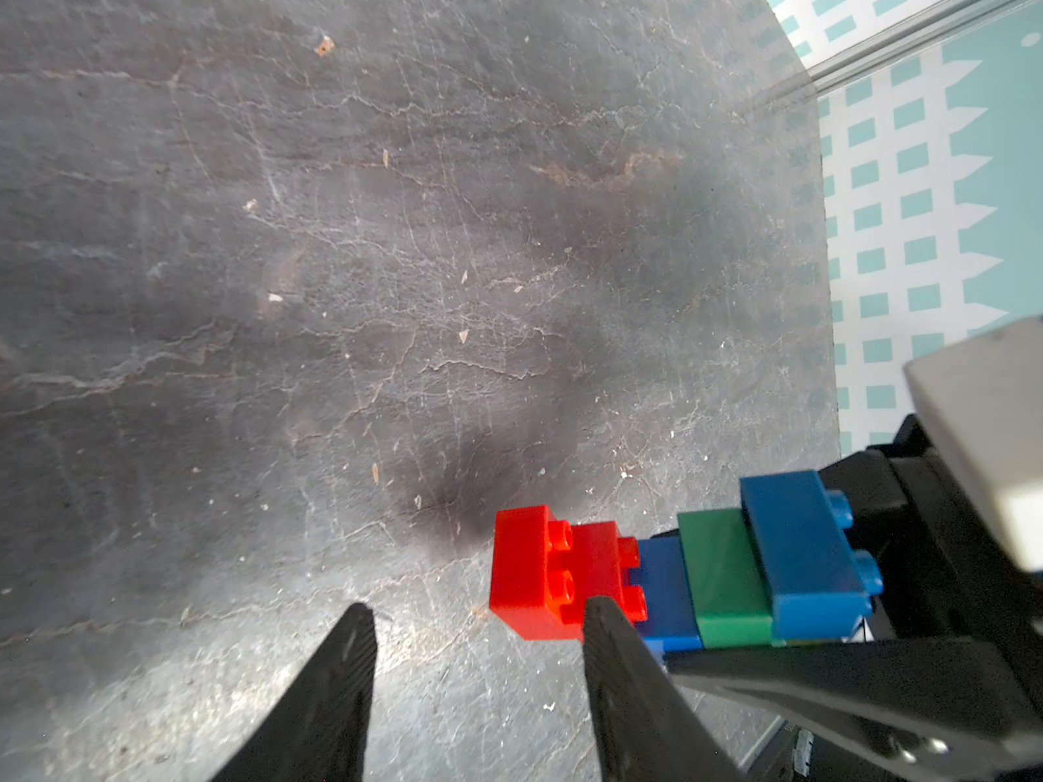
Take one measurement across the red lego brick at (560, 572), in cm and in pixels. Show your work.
Actual span ≈ 4.4 cm
Edges: (492, 572), (626, 572)
Span in the image = 626 - 492 = 134 px
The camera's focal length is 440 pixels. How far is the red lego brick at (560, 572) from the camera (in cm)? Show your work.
Distance from the camera = focal length * actual span / span in the image = 440 * 4.4 / 134 = 14.4 cm
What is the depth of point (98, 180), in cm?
11.6
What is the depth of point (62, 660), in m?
0.11
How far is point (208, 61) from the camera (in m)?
0.14
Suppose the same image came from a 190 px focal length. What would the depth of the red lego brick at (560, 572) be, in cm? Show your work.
Distance from the camera = focal length * actual span / span in the image = 190 * 4.4 / 134 = 6.2 cm
